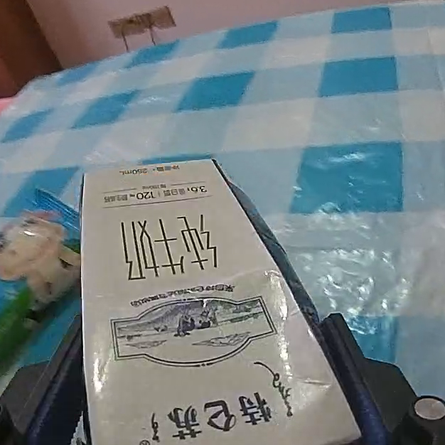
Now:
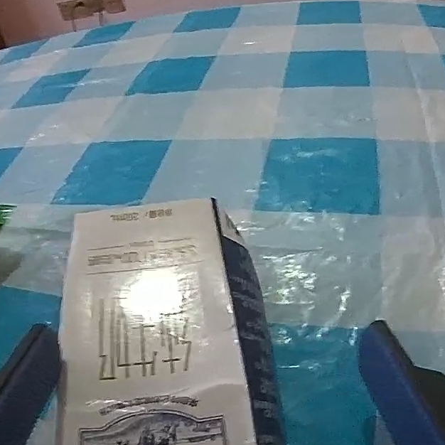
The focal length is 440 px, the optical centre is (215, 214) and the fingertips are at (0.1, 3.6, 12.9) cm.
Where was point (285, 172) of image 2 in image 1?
[317, 177]
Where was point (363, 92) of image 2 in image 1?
[391, 97]
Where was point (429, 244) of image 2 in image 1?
out of view
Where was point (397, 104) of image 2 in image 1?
[422, 105]
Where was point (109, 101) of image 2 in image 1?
[158, 119]
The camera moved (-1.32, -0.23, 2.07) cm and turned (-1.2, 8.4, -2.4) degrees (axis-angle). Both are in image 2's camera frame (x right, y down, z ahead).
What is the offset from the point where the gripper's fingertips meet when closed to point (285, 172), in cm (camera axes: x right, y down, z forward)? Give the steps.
Match in image 1: (317, 177)
Lens distortion: small
Without the rotation = (317, 177) rotated by (1.2, -8.4, 2.4) degrees = (253, 172)
Parallax in x = 253 - 285 = -32 px
Pixels from centre = 253 - 215 = 38 px
Depth = (focal length × move right - pixels from centre × move ahead) / parallax = (440 × (-1.32) - 38 × 2.07) / (-32) = (-580.8 - 78.66) / (-32) = -659.46 / (-32) = 20.6 cm
Right of the camera = (x - centre x) × depth / focal length = (285 - 215) × 20.6 / 440 = 3.3 cm
Down from the camera = (y - centre y) × depth / focal length = (172 - 214) × 20.6 / 440 = -2.0 cm
Offset = (right, down, depth) - fingertips = (3.3, -2.0, 20.6) - (0.1, 3.6, 12.9) = (3.2, -5.6, 7.7) cm
Between the fingers? no
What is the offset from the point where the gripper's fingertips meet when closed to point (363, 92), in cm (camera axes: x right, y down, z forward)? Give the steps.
Match in image 1: (391, 97)
Lens distortion: too large to triangulate
Depth by eye ≈ 25.0 cm
Right of the camera ≈ 9.0 cm
Down from the camera ≈ -7.4 cm
Offset = (right, down, depth) - fingertips = (9.0, -7.4, 25.0) - (0.1, 3.6, 12.9) = (8.9, -11.0, 12.1) cm
Between the fingers? no
